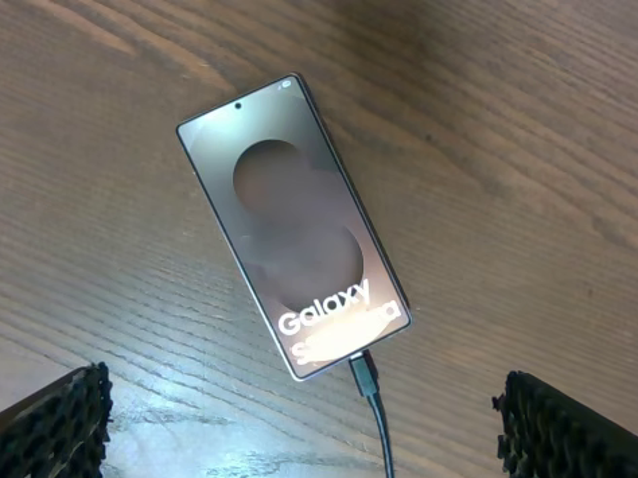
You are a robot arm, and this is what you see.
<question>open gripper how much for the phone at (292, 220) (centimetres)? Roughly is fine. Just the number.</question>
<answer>8</answer>
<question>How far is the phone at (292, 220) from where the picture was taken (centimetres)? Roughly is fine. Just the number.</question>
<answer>25</answer>
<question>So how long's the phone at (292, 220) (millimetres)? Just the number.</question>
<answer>162</answer>
